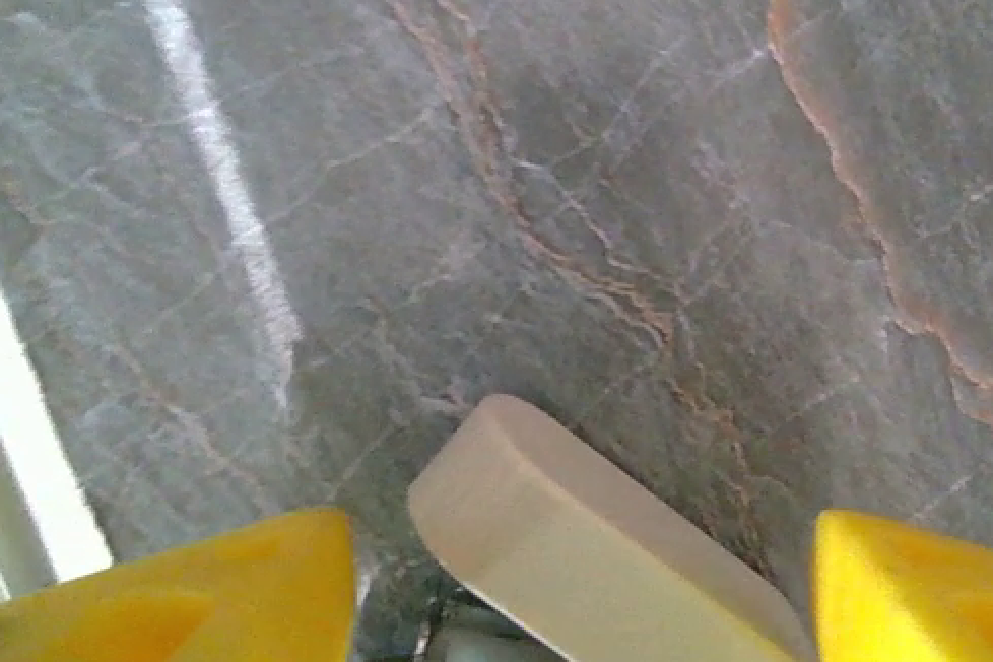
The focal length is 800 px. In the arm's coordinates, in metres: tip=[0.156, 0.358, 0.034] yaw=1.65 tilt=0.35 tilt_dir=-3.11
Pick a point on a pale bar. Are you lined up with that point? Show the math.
Pale bar: pixel (614, 583)
Where the gripper would land: (583, 543)
Error right in the picture ≈ 0.004 m
Error up in the picture ≈ -0.005 m
Picture right, in the arm's axes = (cos(yaw), sin(yaw)) = (cos(1.65), sin(1.65)) = (-0.079, 0.997)
Picture up, in the arm's axes = (-sin(yaw), cos(yaw)) = (-0.997, -0.079)
Move = error right × picture right + error up × picture up = 0.004 × (-0.079, 0.997) + (-0.005) × (-0.997, -0.079) = (0.005, 0.004) m
Goal = tip + move = (0.156, 0.358) + (0.005, 0.004) = (0.161, 0.362) m
Length of the move = √(0.005² + 0.004²) = 0.006 m
Lined up (within 0.02 m)? 0.006 < 0.02, so yes
